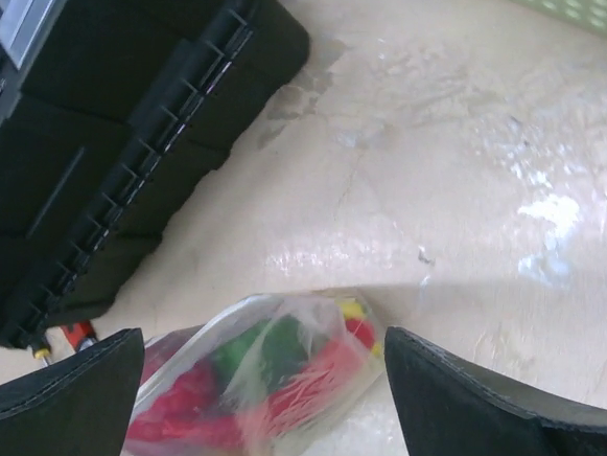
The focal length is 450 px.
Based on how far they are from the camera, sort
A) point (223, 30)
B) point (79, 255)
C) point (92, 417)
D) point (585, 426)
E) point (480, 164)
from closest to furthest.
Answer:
point (585, 426)
point (92, 417)
point (223, 30)
point (480, 164)
point (79, 255)

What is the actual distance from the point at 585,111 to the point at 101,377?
323 millimetres

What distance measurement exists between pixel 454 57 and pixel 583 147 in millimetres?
108

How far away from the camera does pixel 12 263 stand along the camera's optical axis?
1.128ft

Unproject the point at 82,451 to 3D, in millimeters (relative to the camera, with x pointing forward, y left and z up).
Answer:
(94, 48, -48)

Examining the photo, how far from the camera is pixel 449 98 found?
1.124ft

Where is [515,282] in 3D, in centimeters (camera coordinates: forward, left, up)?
(31.8, -14.3, -3.7)

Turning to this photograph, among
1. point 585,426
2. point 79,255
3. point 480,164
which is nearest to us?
point 585,426

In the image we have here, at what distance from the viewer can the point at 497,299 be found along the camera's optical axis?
323mm

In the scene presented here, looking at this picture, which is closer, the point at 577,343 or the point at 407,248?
the point at 577,343

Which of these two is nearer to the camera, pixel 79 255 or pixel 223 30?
pixel 223 30

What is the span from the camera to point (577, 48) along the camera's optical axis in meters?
0.307

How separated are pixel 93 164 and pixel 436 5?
0.282m

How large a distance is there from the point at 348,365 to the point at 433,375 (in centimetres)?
20.6

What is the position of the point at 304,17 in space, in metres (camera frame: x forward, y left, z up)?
(0.401, 0.000, 0.187)

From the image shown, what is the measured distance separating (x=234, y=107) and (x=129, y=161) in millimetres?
102

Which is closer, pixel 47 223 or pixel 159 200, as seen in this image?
pixel 47 223

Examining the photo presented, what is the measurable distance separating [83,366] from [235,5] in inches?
10.13

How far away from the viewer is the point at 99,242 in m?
0.360

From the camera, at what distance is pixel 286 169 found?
40.4cm

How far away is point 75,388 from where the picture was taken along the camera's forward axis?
0.296ft

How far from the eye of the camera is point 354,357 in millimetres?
307

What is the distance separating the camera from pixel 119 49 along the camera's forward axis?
26.9 cm
